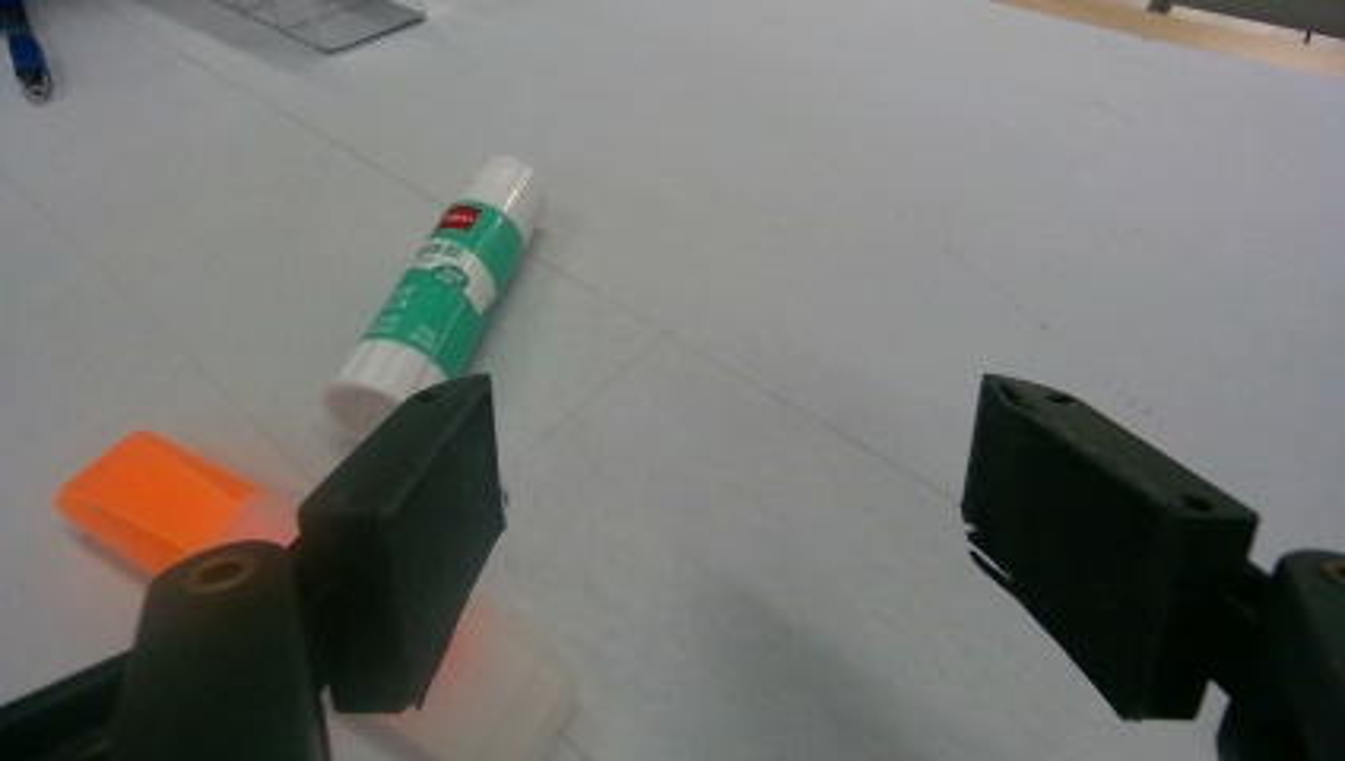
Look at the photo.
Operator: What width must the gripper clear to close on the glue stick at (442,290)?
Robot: 0.9 inches.
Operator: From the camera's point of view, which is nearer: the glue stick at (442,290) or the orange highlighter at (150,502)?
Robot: The orange highlighter.
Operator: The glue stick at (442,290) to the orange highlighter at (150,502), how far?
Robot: 3.0 inches.
